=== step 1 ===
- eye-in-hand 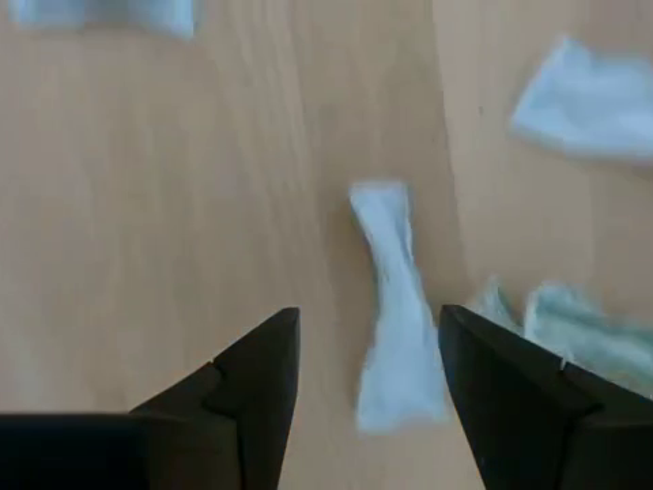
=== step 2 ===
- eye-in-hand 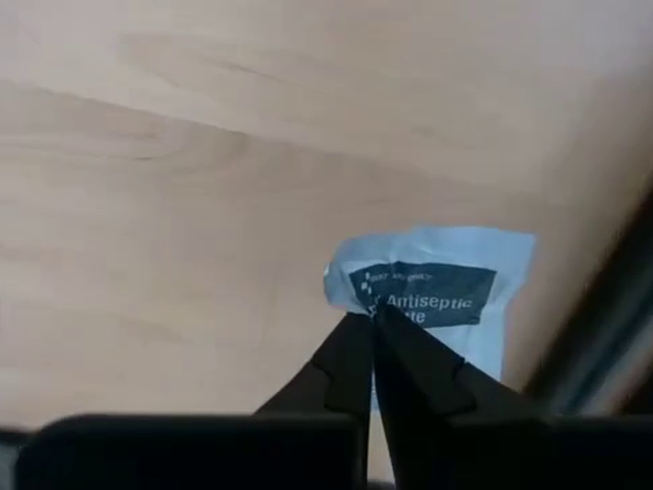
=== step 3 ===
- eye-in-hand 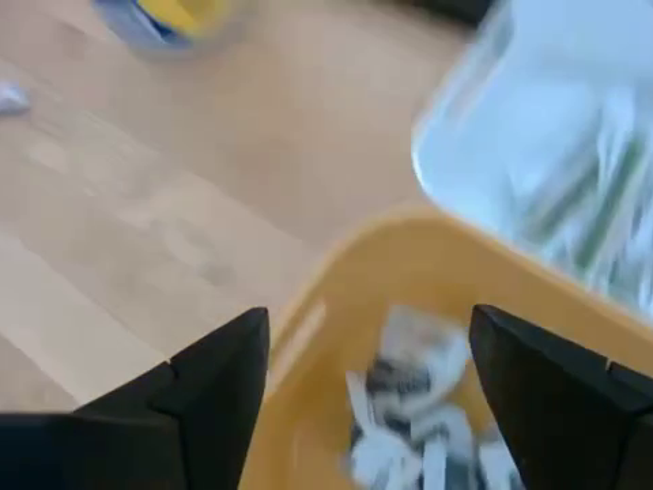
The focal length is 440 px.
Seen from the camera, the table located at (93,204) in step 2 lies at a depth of 16.7cm.
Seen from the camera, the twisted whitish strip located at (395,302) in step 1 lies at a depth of 15.3cm.
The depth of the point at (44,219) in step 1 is 15.2cm.
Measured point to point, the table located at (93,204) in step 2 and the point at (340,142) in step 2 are 9.7cm apart.
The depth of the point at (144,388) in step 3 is 6.5cm.
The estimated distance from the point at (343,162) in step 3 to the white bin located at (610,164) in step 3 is 13.7cm.
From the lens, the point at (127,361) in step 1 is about 15.7cm away.
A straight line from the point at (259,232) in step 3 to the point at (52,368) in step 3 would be 14.3cm long.
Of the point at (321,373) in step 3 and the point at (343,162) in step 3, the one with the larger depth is the point at (343,162) in step 3.
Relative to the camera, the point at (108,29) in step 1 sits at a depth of 14.5cm.
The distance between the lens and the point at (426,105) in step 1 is 14.6cm.
